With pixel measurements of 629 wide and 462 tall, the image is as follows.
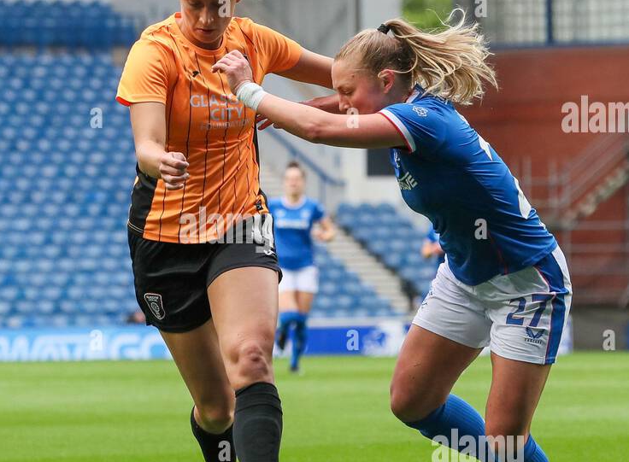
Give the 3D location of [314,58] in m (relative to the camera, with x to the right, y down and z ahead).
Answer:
(0.00, -0.72, 6.80)

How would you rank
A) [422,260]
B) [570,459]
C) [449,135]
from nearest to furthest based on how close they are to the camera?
[449,135], [570,459], [422,260]

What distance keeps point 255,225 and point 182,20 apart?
0.86 m

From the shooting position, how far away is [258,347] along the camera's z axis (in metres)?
6.06

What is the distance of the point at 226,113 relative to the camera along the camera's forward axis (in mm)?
6367

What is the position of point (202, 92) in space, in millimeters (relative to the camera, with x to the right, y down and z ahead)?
(-436, -541, 6305)

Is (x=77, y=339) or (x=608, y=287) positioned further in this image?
(x=608, y=287)

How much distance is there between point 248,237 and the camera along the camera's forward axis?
638 centimetres

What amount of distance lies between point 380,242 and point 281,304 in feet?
38.4

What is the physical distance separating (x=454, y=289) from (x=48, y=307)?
22890mm

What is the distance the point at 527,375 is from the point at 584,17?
30959mm

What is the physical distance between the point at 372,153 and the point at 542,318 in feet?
93.3

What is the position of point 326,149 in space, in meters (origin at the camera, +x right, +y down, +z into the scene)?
(0.27, -1.77, 35.31)

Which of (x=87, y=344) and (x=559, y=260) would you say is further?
(x=87, y=344)

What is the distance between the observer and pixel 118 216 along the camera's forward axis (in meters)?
30.9

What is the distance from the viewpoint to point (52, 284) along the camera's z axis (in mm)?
28971

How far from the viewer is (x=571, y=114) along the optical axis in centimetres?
3467

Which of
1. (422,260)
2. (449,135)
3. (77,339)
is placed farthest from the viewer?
(422,260)

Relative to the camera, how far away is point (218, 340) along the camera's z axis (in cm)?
634

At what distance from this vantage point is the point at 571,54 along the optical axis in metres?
35.6

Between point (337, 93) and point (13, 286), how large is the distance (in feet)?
76.5

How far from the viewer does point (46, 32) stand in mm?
34443
